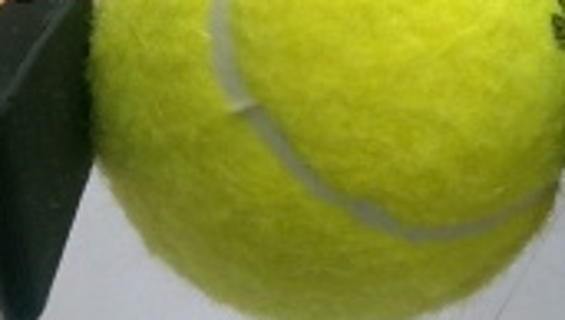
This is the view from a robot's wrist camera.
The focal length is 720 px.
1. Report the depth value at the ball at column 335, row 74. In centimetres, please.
It's 6.5 centimetres away.
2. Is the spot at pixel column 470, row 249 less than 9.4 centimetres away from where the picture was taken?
yes
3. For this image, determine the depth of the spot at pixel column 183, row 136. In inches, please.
It's about 2.8 inches away.
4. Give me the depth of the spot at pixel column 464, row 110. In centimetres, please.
Its depth is about 6.7 centimetres.
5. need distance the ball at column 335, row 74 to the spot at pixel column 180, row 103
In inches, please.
0.6 inches
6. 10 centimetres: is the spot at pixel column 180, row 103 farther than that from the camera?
no
